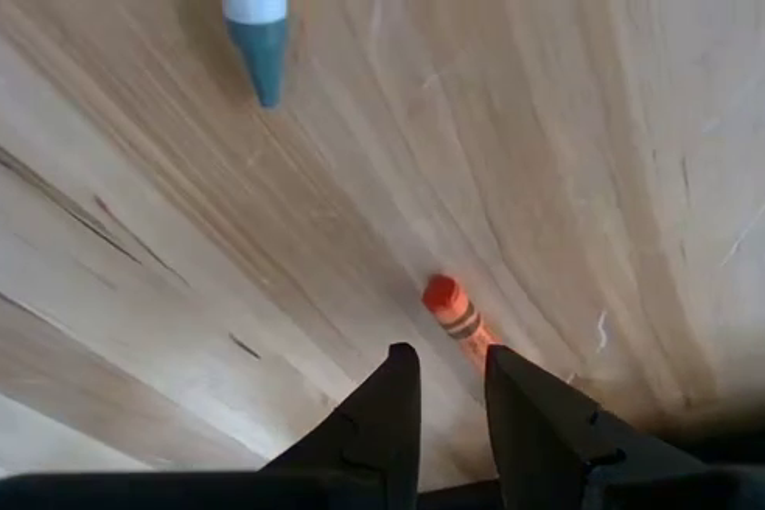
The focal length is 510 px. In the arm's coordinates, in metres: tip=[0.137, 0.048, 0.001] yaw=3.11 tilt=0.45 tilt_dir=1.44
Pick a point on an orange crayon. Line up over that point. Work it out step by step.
Orange crayon: pixel (453, 319)
Going straight down, the gripper lands at: (461, 332)
Offset right in the image ≈ -0.002 m
Offset up in the image ≈ 0.006 m
Image right, in the arm's axes = (cos(yaw), sin(yaw)) = (cos(3.11), sin(3.11)) = (-1.000, 0.032)
Image up, in the arm's axes = (-sin(yaw), cos(yaw)) = (-0.032, -1.000)
Move = offset right · image right + offset up · image up = -0.002 · (-1.000, 0.032) + 0.006 · (-0.032, -1.000) = (0.002, -0.006) m
New position = tip + move = (0.137, 0.048) + (0.002, -0.006) = (0.139, 0.042) m
Distance to move = √(0.002² + (-0.006)²) = 0.006 m
Already lined up (within 0.02 m)? 0.006 < 0.02, so yes
